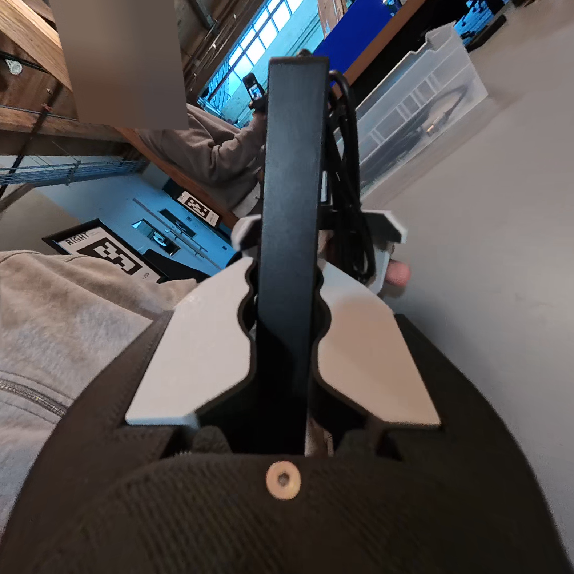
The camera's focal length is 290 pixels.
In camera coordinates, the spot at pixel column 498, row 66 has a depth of 0.43 m.
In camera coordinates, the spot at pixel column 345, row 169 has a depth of 0.15 m.
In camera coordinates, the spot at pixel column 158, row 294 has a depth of 0.41 m.
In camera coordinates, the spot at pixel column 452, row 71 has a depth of 0.38 m.
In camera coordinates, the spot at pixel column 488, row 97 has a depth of 0.39 m.
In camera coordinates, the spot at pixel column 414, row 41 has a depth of 0.71 m.
